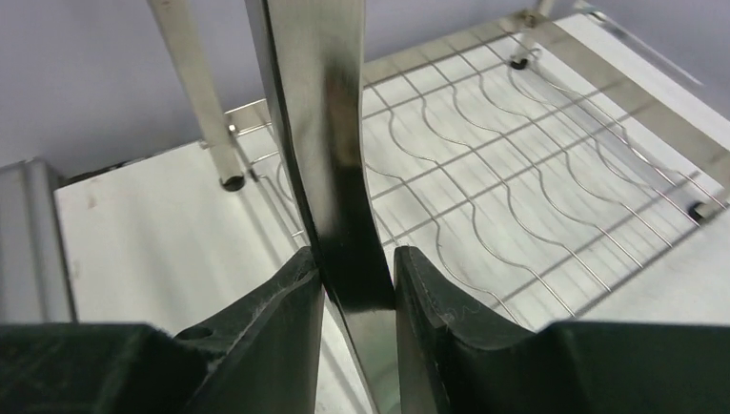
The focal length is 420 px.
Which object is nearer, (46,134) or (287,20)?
(287,20)

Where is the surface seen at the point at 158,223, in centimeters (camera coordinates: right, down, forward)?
(-18.6, 1.5, 37.2)

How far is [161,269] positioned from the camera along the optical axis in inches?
13.68

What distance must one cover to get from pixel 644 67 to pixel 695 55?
65 mm

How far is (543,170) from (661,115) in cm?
15.2

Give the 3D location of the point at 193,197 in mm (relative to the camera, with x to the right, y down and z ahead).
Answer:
(-161, -9, 389)

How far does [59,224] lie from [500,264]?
0.396 m

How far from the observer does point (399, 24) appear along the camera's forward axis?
49.4 cm

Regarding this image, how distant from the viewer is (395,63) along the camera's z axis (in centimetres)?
48.9

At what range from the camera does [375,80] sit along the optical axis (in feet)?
1.612

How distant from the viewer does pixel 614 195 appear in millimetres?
415

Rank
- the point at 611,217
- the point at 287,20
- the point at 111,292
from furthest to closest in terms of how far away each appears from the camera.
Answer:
the point at 611,217
the point at 111,292
the point at 287,20

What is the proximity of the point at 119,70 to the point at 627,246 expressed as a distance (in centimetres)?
49.6

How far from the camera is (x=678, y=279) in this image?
0.365m

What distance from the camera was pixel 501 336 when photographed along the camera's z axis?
0.072m

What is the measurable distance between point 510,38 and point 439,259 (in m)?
0.357

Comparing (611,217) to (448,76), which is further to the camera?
(448,76)

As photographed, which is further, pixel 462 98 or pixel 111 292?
pixel 462 98

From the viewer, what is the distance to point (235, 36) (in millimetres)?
405

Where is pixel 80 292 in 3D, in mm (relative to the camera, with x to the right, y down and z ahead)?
(-230, 69, 333)

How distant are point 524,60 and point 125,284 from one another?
0.510m

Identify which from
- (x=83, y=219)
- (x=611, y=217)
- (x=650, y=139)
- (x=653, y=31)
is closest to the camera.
(x=83, y=219)

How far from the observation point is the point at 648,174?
1.422ft
